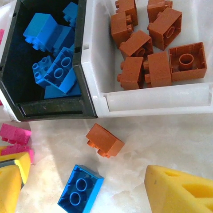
The along-axis distance from the fingertips to the orange lego near (105, 140) works out to 3.2 inches.
Relative to the gripper, the orange lego near (105, 140) is on the right.
Centering the claw on the blue lego near (80, 193) means moving it 0.1 inches left and 3.6 inches down.
From the lens, the blue lego near (80, 193) is about 7.4 inches away.
